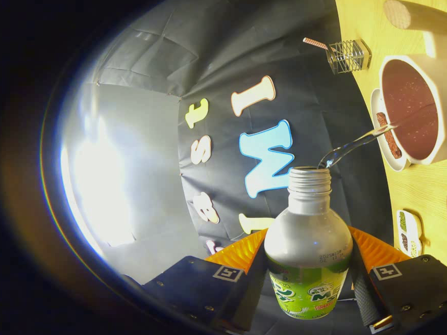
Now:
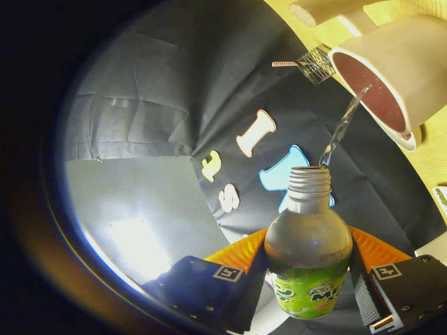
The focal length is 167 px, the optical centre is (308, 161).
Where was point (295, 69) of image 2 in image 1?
[320, 51]
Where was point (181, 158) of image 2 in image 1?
[171, 97]
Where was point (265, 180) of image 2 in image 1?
[244, 143]
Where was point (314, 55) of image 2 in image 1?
[344, 45]
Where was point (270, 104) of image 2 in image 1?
[278, 74]
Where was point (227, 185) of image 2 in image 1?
[204, 137]
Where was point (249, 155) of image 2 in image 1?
[237, 114]
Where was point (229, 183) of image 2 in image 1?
[207, 135]
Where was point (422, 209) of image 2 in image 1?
[377, 223]
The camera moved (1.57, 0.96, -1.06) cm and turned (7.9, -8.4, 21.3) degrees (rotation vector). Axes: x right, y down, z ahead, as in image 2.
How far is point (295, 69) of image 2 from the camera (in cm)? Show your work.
Same point in image 1: (320, 51)
Lens distortion: too large to triangulate
Estimated depth ≈ 77.2 cm
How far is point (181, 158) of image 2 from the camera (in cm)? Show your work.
Same point in image 1: (171, 97)
Lens distortion: too large to triangulate
Estimated depth ≈ 127.4 cm
